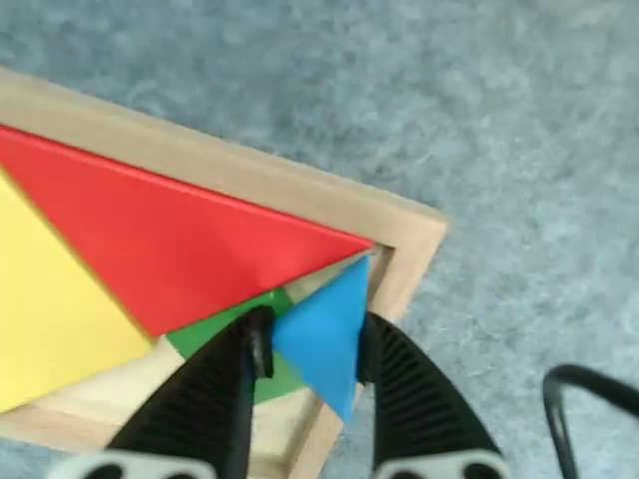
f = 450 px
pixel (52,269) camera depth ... 118 millimetres
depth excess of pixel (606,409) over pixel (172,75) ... 46 millimetres
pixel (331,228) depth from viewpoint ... 110 millimetres
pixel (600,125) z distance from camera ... 103 millimetres
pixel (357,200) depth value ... 105 millimetres
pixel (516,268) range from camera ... 123 millimetres
